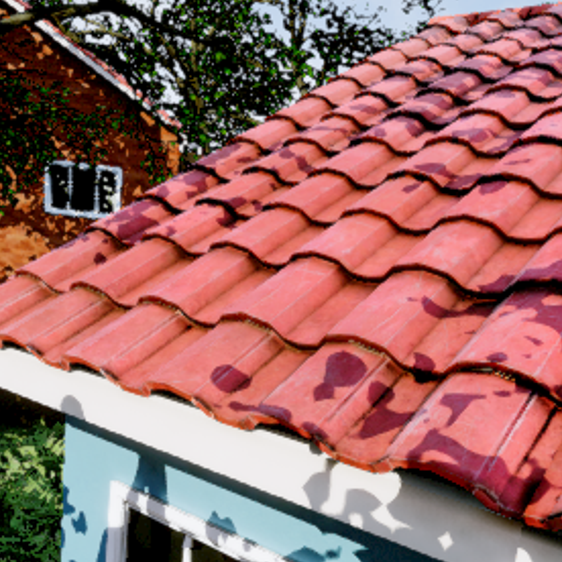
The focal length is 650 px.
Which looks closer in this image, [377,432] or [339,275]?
[377,432]

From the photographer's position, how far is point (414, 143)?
4487 millimetres

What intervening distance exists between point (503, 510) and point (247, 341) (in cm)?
128

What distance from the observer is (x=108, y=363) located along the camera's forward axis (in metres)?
2.78

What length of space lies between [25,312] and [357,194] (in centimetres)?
201

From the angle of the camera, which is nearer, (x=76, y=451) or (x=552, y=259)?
(x=552, y=259)

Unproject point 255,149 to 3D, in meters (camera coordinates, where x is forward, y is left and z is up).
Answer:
(5.06, 0.19, 0.93)

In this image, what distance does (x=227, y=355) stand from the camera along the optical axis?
2613 mm

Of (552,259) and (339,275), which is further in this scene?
(339,275)

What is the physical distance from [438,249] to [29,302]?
87.5 inches

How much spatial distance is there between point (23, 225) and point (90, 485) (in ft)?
52.3

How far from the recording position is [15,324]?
10.7 ft

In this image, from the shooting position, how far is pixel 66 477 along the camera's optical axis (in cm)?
407

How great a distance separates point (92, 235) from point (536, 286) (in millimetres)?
2685

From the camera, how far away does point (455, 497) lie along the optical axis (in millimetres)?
1871

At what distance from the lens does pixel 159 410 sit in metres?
2.64

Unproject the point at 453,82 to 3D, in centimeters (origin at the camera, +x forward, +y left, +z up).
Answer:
(521, -129, 144)

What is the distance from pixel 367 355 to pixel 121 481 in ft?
6.76

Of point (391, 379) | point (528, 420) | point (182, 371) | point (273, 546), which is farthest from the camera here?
point (273, 546)

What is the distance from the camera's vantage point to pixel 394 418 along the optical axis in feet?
7.17

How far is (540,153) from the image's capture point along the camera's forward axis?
12.1 ft

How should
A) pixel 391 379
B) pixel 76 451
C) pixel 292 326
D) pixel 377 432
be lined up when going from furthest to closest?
pixel 76 451 → pixel 292 326 → pixel 391 379 → pixel 377 432

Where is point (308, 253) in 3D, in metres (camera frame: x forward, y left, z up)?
(3.20, -0.13, 0.11)
